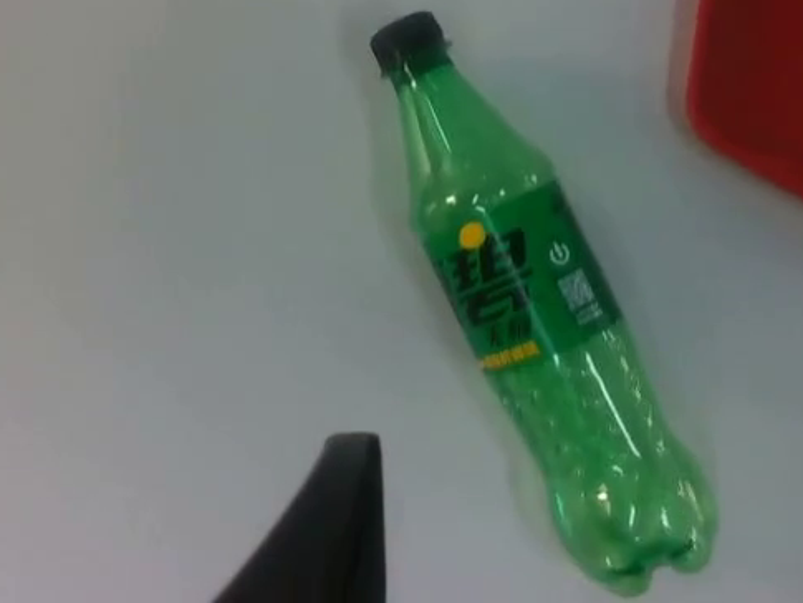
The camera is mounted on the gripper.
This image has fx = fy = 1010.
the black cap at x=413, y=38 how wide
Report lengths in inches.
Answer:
0.7
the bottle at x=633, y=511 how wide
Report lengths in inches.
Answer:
2.3
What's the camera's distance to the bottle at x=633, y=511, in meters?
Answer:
0.383
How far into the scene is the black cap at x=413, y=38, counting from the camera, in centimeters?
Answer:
40.3
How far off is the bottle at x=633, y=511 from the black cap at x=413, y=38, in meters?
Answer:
0.200
